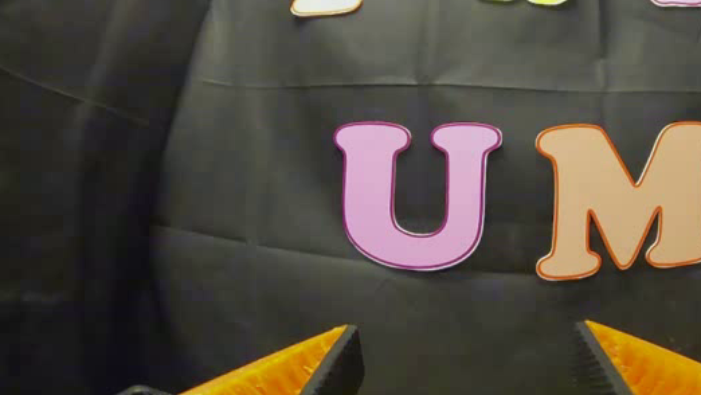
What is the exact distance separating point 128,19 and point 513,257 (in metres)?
0.880

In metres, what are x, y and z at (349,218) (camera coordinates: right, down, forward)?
(-0.002, 0.042, 0.762)

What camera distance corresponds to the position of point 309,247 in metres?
0.778

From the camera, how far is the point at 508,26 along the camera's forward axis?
2.249 feet

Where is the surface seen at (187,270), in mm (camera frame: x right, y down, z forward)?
(-351, 183, 847)

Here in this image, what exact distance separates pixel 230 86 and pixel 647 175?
85.7cm

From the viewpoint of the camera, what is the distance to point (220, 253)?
2.727 feet

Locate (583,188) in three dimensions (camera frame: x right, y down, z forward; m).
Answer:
(0.371, -0.006, 0.611)

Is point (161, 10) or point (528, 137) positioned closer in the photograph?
point (528, 137)

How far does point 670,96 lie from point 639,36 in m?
0.144

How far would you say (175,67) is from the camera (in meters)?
0.889

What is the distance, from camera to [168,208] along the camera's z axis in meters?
0.880

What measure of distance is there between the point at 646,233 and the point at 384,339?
1.617 ft

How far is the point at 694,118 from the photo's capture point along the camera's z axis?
1.747 feet

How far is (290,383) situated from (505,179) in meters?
0.612

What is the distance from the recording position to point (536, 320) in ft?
2.102

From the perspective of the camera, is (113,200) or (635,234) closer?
(635,234)

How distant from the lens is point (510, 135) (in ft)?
2.174

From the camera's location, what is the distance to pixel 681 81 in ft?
1.780

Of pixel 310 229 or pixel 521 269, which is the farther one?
pixel 310 229

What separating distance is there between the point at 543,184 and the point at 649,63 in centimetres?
32.0
